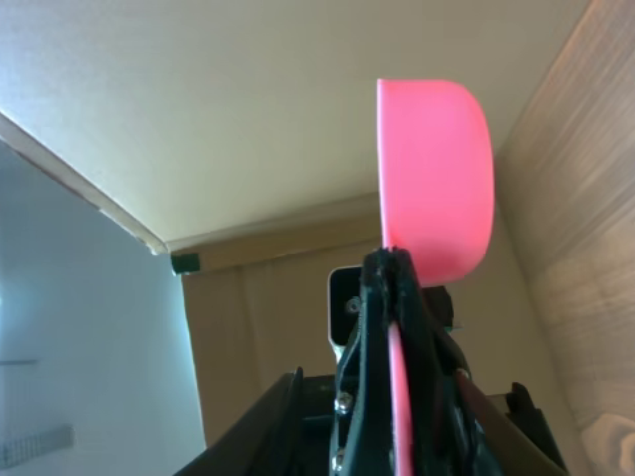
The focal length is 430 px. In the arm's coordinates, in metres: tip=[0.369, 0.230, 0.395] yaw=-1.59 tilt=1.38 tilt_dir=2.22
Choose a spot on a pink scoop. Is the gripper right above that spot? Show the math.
Pink scoop: pixel (434, 143)
Spot straight below the gripper: right of the image
Offset right in the image ~ -0.064 m
Offset up in the image ~ 0.003 m
Image right, in the arm's axes = (cos(yaw), sin(yaw)) = (cos(-1.59), sin(-1.59)) = (-0.019, -1.000)
Image up, in the arm's axes = (-sin(yaw), cos(yaw)) = (1.000, -0.019)
Move = offset right * image right + offset up * image up = -0.064 * (-0.019, -1.000) + 0.003 * (1.000, -0.019) = (0.004, 0.064) m
New position = tip + move = (0.369, 0.230) + (0.004, 0.064) = (0.373, 0.294) m
Length of the move = sqrt(0.004**2 + 0.064**2) = 0.064 m
Lined up (within 0.02 m)? 0.064 >= 0.02, so no
